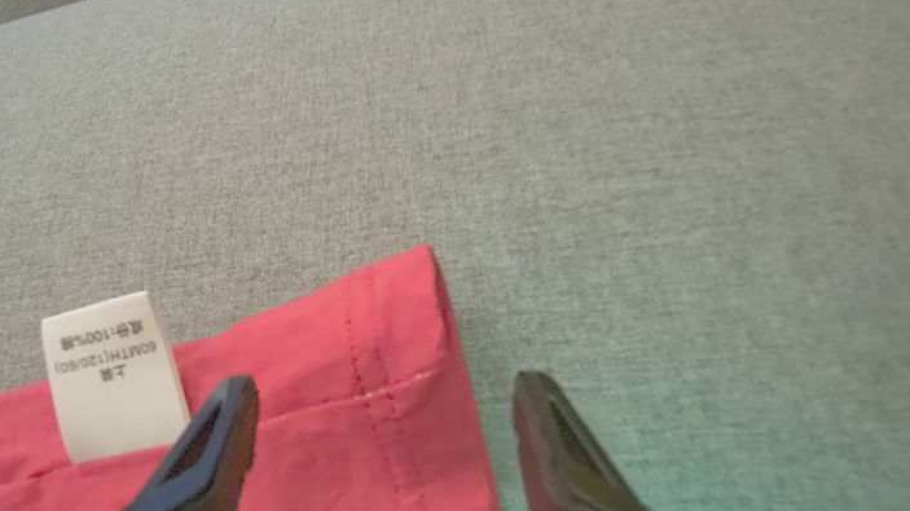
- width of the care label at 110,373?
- Approx. 2.9cm
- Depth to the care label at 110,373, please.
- Approx. 14.4cm
